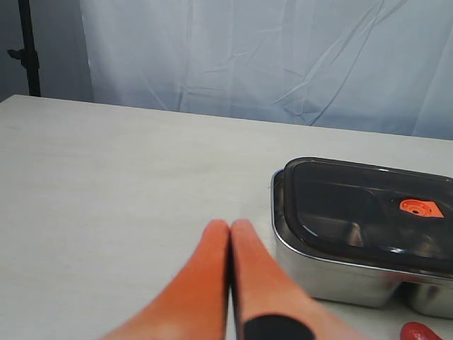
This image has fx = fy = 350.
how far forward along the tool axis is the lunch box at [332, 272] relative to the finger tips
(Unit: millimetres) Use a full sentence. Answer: To be level with the lunch box at [332, 272], the gripper must still advance 146 mm.
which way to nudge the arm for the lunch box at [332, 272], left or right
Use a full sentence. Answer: To center on the lunch box at [332, 272], the arm must translate right.
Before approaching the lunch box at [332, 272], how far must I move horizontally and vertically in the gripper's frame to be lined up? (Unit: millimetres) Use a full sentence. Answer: The in-plane displacement from the gripper axis to the lunch box at [332, 272] amounts to 90 mm to the right and 129 mm down.
